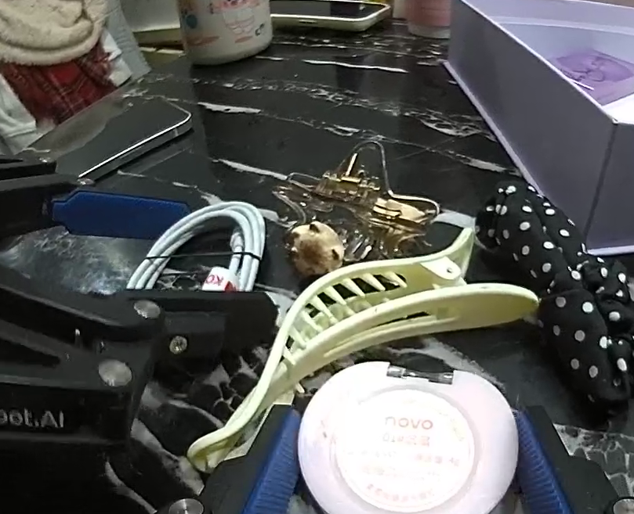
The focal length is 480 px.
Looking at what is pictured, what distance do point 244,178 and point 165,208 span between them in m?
0.06

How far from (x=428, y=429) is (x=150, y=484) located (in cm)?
8.0

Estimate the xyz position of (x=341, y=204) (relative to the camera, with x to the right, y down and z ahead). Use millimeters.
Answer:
(8, -17, 158)

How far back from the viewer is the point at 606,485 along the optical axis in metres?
0.07

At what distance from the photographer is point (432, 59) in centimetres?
34.7

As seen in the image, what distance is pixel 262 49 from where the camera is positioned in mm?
396

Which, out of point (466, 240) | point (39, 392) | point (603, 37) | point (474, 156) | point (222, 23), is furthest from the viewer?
point (222, 23)

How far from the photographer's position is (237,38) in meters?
0.37

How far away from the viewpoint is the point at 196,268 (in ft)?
0.62

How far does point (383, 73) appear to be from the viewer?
328mm

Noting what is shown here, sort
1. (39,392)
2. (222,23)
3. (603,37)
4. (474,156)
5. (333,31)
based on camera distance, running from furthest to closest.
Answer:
1. (333,31)
2. (222,23)
3. (603,37)
4. (474,156)
5. (39,392)

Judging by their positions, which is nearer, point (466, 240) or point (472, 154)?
point (466, 240)

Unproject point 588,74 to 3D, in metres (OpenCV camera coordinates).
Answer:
(0.170, -0.123, 0.261)

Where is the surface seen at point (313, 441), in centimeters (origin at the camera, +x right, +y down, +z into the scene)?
(-0.2, 4.6, 11.4)

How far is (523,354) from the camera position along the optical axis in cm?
13.7

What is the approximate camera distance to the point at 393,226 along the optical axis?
16.0 centimetres

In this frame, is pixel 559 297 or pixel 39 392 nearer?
pixel 39 392

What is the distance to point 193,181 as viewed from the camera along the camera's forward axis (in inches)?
9.47

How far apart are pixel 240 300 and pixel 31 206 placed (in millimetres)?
87

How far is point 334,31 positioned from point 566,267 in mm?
380

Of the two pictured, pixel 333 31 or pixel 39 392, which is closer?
pixel 39 392

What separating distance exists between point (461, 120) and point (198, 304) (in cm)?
19.5
